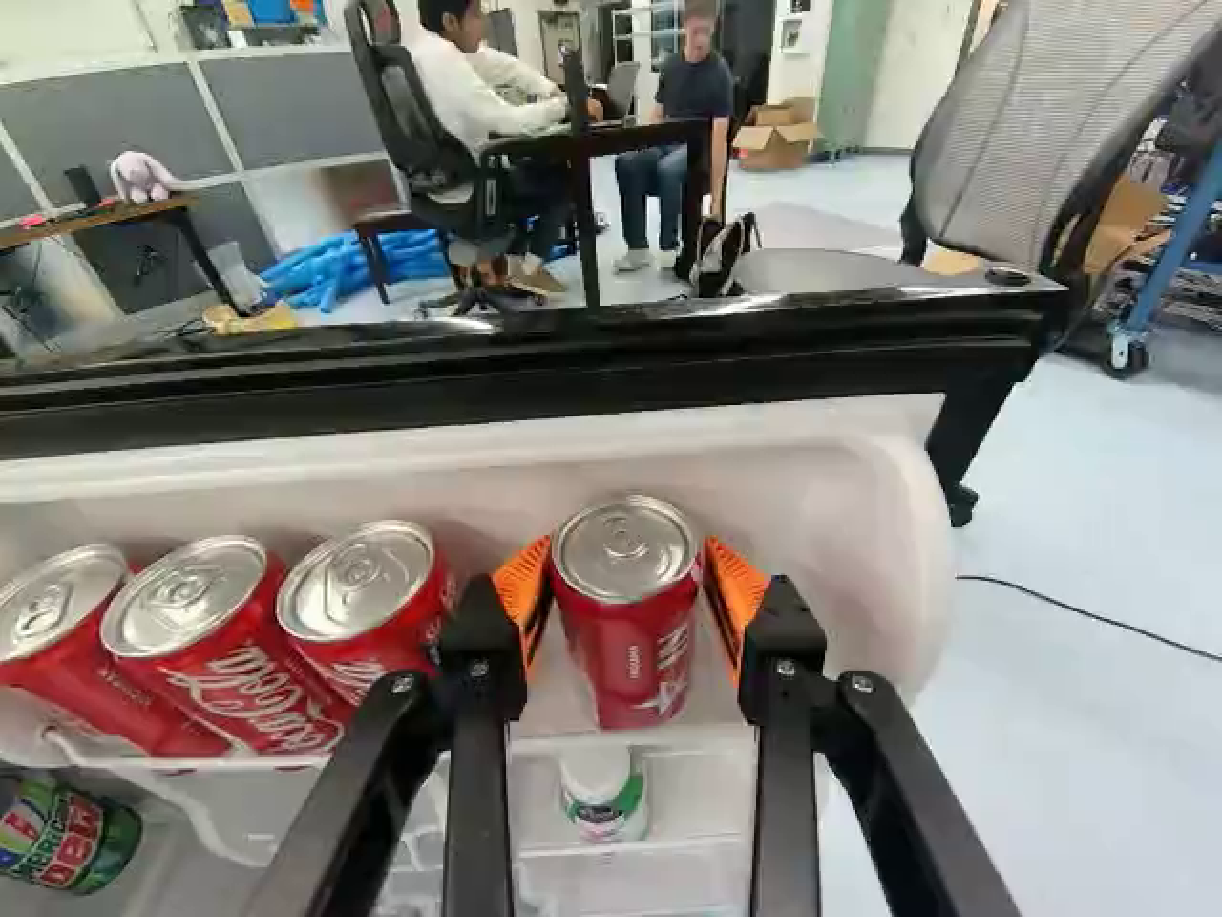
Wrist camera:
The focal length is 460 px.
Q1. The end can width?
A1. 5.0 cm

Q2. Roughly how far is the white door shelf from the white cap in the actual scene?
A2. 20.7 cm

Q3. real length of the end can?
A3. 10.0 cm

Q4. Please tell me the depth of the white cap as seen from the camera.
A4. 25.9 cm

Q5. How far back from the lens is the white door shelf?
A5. 17.9 cm

